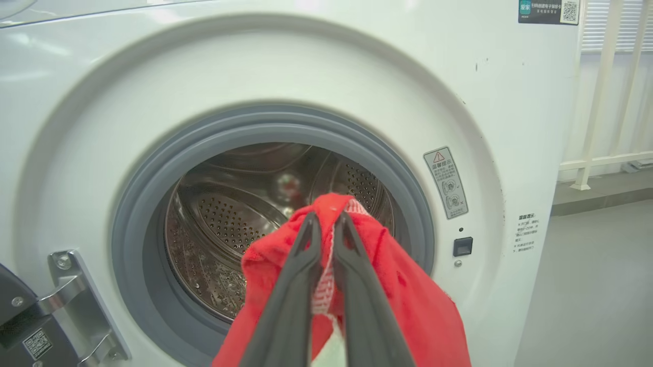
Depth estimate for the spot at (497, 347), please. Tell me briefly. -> That's 305 millimetres.
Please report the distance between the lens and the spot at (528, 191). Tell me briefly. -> Looks like 244 millimetres.
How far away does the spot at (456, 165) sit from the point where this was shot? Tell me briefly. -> Approximately 243 millimetres.
